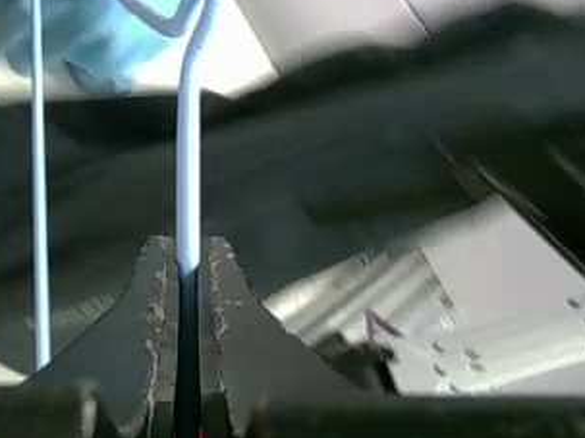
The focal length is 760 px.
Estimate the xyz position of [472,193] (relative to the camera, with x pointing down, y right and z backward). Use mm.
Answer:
(-12, 72, -321)

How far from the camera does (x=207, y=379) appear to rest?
8.1cm

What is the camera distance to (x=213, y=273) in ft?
0.388

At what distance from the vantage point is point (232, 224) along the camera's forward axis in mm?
330

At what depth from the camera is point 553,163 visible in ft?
0.992

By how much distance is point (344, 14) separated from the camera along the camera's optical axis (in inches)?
36.42

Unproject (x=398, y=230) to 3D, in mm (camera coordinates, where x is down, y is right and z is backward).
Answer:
(3, 45, -339)

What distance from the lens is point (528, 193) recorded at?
31.2 centimetres

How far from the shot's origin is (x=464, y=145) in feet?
1.000

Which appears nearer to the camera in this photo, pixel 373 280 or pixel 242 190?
pixel 242 190

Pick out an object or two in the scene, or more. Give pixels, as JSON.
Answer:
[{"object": "bare pale blue hanger", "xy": [186, 174]}]

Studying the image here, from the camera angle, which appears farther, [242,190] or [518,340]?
[518,340]

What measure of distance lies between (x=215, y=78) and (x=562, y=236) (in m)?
0.607

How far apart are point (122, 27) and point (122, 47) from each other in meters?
0.021

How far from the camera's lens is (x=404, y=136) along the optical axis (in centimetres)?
30.3

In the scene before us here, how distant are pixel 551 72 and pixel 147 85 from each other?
0.565 m

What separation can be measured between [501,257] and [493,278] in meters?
0.030
